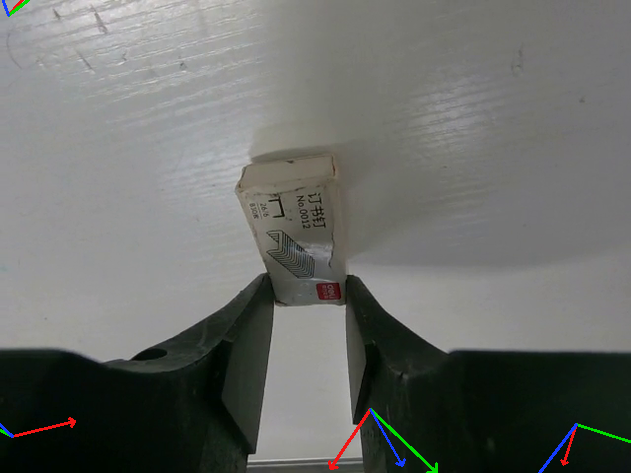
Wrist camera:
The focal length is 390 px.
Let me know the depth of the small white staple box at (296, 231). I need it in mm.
121 mm
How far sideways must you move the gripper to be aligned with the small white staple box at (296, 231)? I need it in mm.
left: 3 mm
